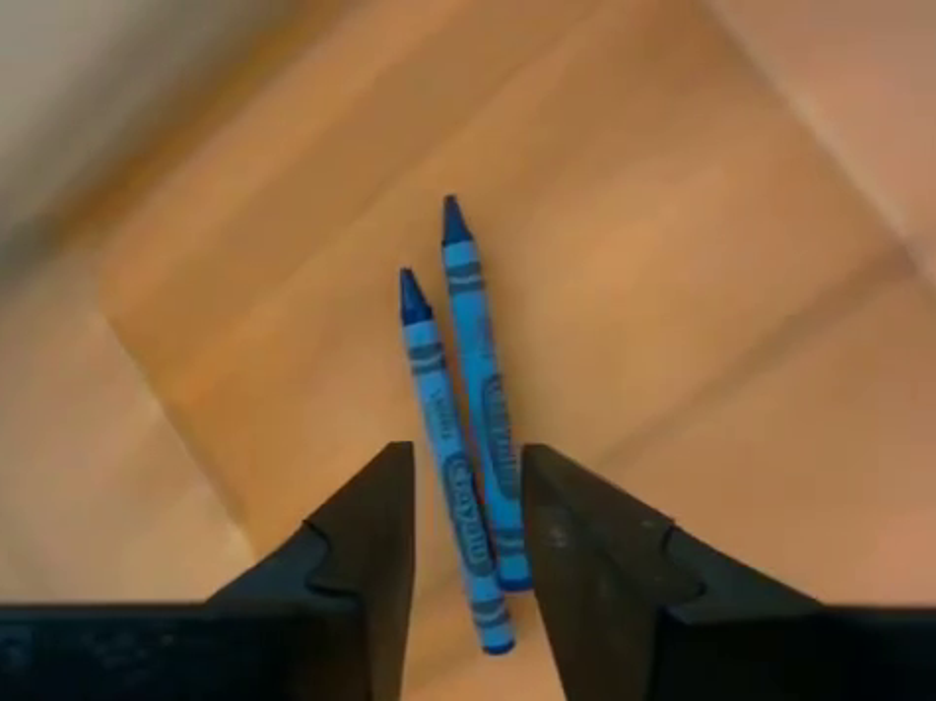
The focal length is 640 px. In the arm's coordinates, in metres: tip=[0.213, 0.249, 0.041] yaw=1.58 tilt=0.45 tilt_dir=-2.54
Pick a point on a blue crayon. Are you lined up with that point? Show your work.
Blue crayon: at (426, 351)
Spot straight below the gripper: (498, 447)
Gap right in the image ≈ -0.016 m
Gap up in the image ≈ 0.021 m
Image right, in the arm's axes = (cos(yaw), sin(yaw)) = (cos(1.58), sin(1.58)) = (-0.009, 1.000)
Image up, in the arm's axes = (-sin(yaw), cos(yaw)) = (-1.000, -0.009)
Move = gap right * image right + gap up * image up = -0.016 * (-0.009, 1.000) + 0.021 * (-1.000, -0.009) = (-0.021, -0.016) m
Goal = tip + move = (0.213, 0.249) + (-0.021, -0.016) = (0.192, 0.233) m
Length of the move = sqrt((-0.021)^2 + (-0.016)^2) = 0.026 m
Lined up (within 0.02 m)? 0.026 >= 0.02, so no
